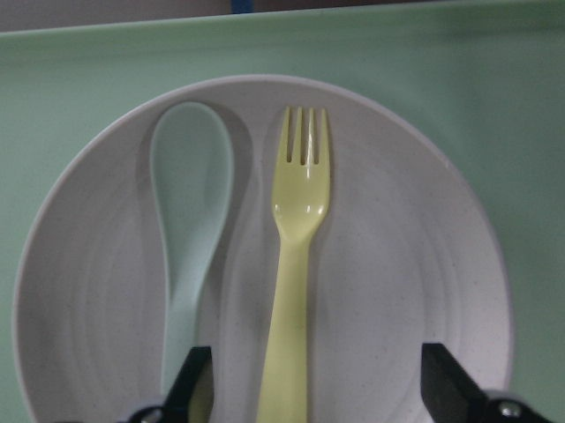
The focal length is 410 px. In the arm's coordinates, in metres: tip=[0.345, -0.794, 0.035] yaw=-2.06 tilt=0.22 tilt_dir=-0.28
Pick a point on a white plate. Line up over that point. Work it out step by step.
White plate: at (407, 268)
Where the gripper would land: (314, 347)
Offset right in the picture ≈ 0.042 m
Offset up in the picture ≈ 0.034 m
Picture right, in the arm's axes = (cos(yaw), sin(yaw)) = (cos(-2.06), sin(-2.06)) = (-0.470, -0.883)
Picture up, in the arm's axes = (-sin(yaw), cos(yaw)) = (0.883, -0.470)
Move = offset right × picture right + offset up × picture up = 0.042 × (-0.470, -0.883) + 0.034 × (0.883, -0.470) = (0.010, -0.053) m
New position = tip + move = (0.345, -0.794) + (0.010, -0.053) = (0.355, -0.847) m
Length of the move = √(0.010² + (-0.053)²) = 0.054 m
Lined up before moving (within 0.02 m)? 0.054 ≥ 0.02, so no
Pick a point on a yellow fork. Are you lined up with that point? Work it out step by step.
Yellow fork: at (301, 184)
Where the gripper would land: (314, 347)
Offset right in the picture ≈ -0.003 m
Offset up in the picture ≈ 0.072 m
Picture right, in the arm's axes = (cos(yaw), sin(yaw)) = (cos(-2.06), sin(-2.06)) = (-0.470, -0.883)
Picture up, in the arm's axes = (-sin(yaw), cos(yaw)) = (0.883, -0.470)
Move = offset right × picture right + offset up × picture up = -0.003 × (-0.470, -0.883) + 0.072 × (0.883, -0.470) = (0.065, -0.031) m
New position = tip + move = (0.345, -0.794) + (0.065, -0.031) = (0.410, -0.825) m
Length of the move = √(0.065² + (-0.031)²) = 0.072 m
Lined up (within 0.02 m)? 0.072 ≥ 0.02, so no
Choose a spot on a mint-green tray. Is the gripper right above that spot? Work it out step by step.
Mint-green tray: at (471, 72)
Where the gripper would land: (314, 347)
Offset right in the picture ≈ 0.076 m
Offset up in the picture ≈ 0.122 m
Picture right, in the arm's axes = (cos(yaw), sin(yaw)) = (cos(-2.06), sin(-2.06)) = (-0.470, -0.883)
Picture up, in the arm's axes = (-sin(yaw), cos(yaw)) = (0.883, -0.470)
Move = offset right × picture right + offset up × picture up = 0.076 × (-0.470, -0.883) + 0.122 × (0.883, -0.470) = (0.072, -0.124) m
New position = tip + move = (0.345, -0.794) + (0.072, -0.124) = (0.417, -0.918) m
Length of the move = √(0.072² + (-0.124)²) = 0.143 m
Lined up (within 0.02 m)? 0.143 ≥ 0.02, so no
